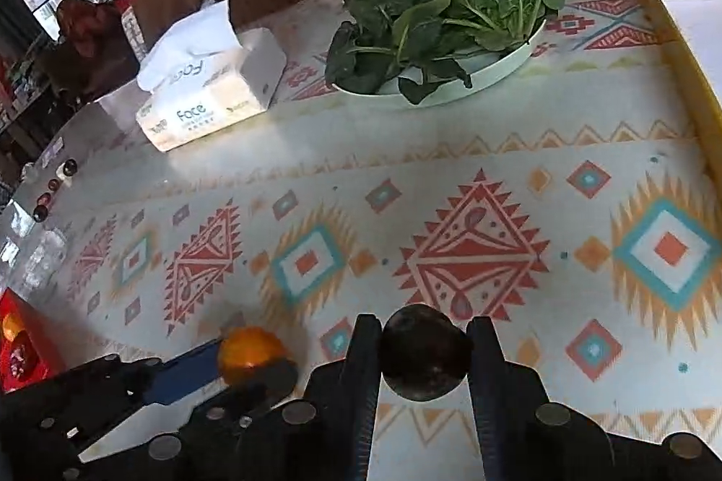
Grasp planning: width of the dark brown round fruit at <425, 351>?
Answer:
Approximately 0.03 m.
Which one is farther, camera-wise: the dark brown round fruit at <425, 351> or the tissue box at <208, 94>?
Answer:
Probably the tissue box.
